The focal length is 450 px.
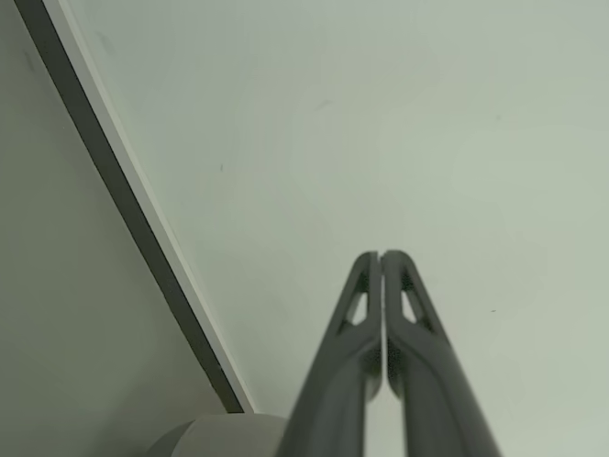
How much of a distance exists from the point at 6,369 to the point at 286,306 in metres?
0.415

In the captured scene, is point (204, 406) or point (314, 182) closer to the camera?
point (314, 182)

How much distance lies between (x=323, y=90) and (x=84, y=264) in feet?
1.427

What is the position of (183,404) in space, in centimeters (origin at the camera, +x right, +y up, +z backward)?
(-22.9, -33.9, -89.6)

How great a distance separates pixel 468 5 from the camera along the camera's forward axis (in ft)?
1.693

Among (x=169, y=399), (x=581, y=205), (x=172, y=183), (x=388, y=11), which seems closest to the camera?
(x=388, y=11)

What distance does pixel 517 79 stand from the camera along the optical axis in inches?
21.52

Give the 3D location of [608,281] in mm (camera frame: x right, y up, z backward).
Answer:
(506, -89, -676)

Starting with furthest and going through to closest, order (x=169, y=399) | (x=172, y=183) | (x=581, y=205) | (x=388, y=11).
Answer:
(x=169, y=399), (x=172, y=183), (x=581, y=205), (x=388, y=11)

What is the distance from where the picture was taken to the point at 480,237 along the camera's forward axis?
68.2cm

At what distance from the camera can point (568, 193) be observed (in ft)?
2.008

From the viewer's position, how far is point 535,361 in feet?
2.621

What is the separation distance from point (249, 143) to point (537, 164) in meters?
0.421

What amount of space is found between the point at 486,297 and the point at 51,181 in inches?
27.34

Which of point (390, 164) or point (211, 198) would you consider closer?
point (390, 164)

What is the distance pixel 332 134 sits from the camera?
2.100 ft

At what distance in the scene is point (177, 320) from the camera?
903 millimetres

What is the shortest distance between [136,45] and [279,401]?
0.745 meters

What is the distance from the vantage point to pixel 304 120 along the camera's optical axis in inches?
25.06

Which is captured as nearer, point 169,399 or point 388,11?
point 388,11

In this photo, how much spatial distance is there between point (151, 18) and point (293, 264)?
0.417 meters

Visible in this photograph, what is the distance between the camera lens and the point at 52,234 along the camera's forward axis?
2.168 feet

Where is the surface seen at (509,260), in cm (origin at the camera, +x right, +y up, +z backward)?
(33.6, -5.2, -69.3)
